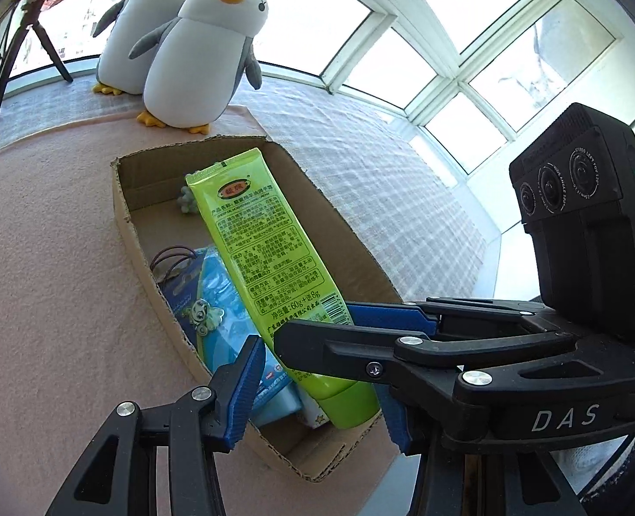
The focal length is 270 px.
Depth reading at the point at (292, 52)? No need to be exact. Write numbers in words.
twenty-three inches

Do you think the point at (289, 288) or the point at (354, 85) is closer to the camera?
the point at (289, 288)

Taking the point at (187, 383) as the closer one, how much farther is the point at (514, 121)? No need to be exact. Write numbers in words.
thirty-one inches

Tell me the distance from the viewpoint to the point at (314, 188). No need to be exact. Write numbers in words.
ten inches

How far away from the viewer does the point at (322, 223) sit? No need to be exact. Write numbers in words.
ten inches

